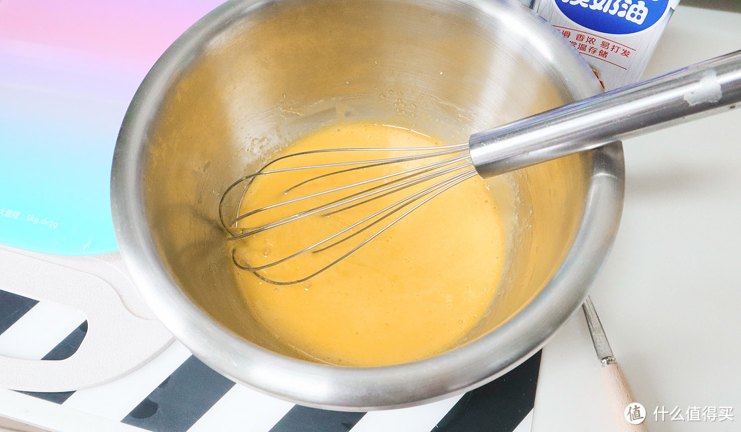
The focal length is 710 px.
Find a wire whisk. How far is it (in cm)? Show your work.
Location: (353, 198)
Edge pixels: (228, 231), (471, 162)
Size in the image = √((471 − 228)² + (231 − 162)²) = 253 px
Actual size ≈ 12.0 cm
Depth = focal length × actual size ÷ size in the image = 710 × 12.0 ÷ 253 = 33.7 cm
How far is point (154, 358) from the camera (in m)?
0.305
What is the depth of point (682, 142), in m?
0.341
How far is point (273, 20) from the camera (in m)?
0.302
